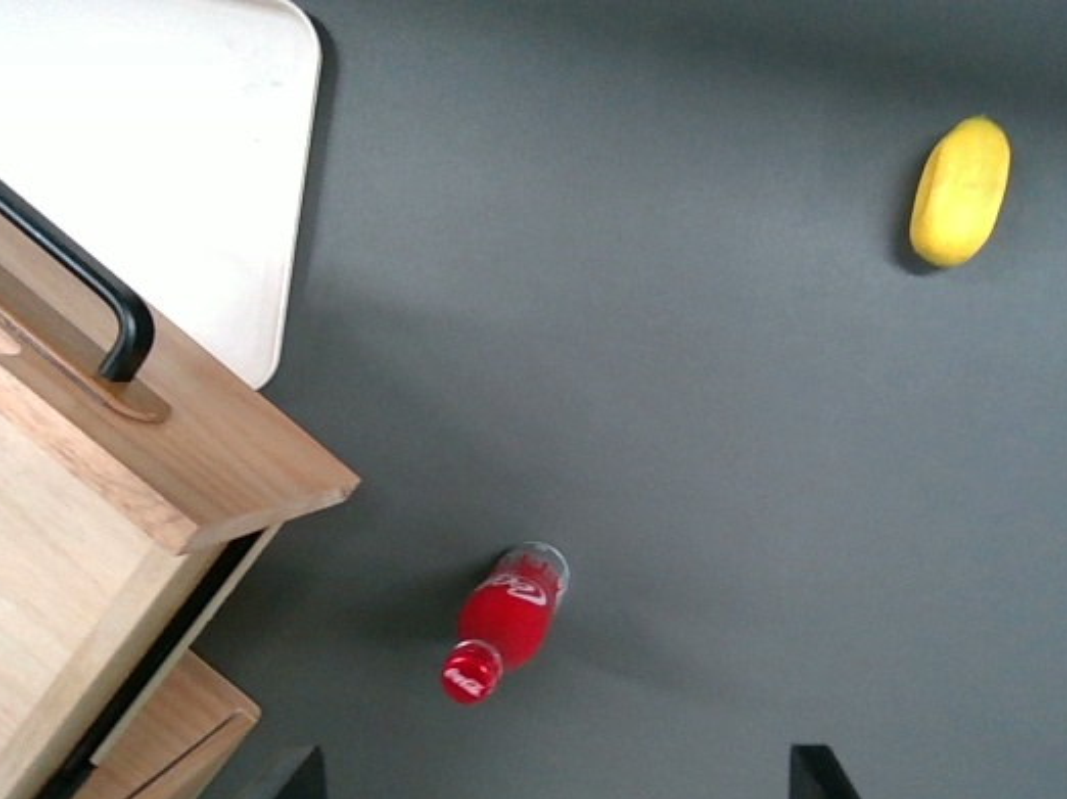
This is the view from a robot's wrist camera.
1. If you index the photo as a matrix with rows counted from the top, does the small red bottle near x=503, y=624 sit in an earlier row than the yellow lemon near x=959, y=189?
No.
2. Placing a thin print of this photo face down on a lightbox and looking down through the paper, which side would the bottom drawer near x=162, y=761 appear on: right or left?
Right.
3. Sweeping the gripper from the image's right edge toward its left edge, which object does it meet first, the yellow lemon near x=959, y=189 or the small red bottle near x=503, y=624?
The yellow lemon.
4. Which direction, right or left, would the yellow lemon near x=959, y=189 need to go to end up on the other side of the small red bottle near x=503, y=624 as seen by the camera?
Left.
